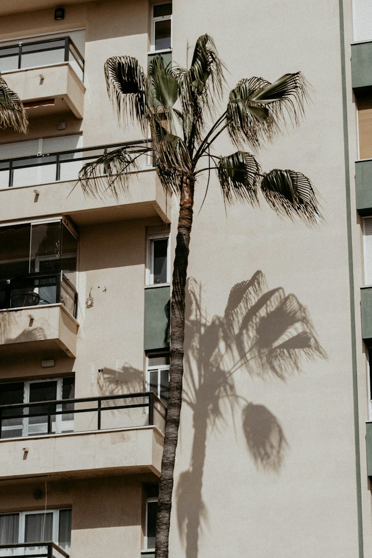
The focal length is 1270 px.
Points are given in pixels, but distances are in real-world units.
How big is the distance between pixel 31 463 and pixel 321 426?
6.16 metres

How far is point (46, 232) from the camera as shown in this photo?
95.7 ft

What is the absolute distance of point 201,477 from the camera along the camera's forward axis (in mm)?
26950

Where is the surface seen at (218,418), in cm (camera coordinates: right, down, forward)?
(70, 301, 2739)

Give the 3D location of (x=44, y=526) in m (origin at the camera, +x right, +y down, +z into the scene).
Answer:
(-3.07, 5.35, 27.47)

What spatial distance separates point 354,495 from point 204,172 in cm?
848

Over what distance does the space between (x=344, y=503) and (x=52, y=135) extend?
1185cm

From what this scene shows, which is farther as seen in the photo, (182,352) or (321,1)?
(321,1)

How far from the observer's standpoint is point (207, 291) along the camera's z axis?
28686mm

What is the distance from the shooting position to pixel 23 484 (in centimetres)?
2769

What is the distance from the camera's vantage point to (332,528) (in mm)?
25696

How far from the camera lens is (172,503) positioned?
2689cm

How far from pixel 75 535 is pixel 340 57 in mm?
12518

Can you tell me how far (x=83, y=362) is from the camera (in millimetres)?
28773

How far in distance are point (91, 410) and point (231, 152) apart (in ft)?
23.0

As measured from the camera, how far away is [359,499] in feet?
84.7

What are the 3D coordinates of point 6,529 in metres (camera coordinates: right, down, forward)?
(-3.91, 5.46, 27.67)

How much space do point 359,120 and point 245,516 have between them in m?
9.53

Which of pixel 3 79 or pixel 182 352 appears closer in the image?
pixel 182 352

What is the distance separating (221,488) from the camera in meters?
26.7
